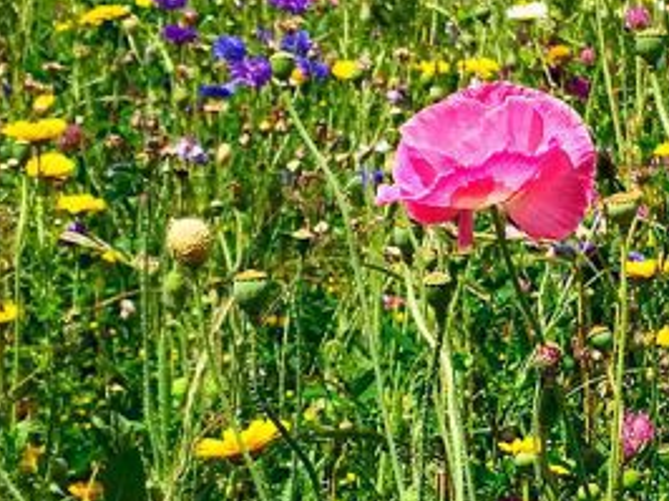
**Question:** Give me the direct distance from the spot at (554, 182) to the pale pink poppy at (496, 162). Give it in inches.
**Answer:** 1.1

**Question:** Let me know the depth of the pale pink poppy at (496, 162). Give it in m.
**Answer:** 0.997

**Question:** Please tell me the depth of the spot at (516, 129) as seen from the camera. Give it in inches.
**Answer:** 39.3

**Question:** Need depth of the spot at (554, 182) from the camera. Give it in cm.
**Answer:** 100.9

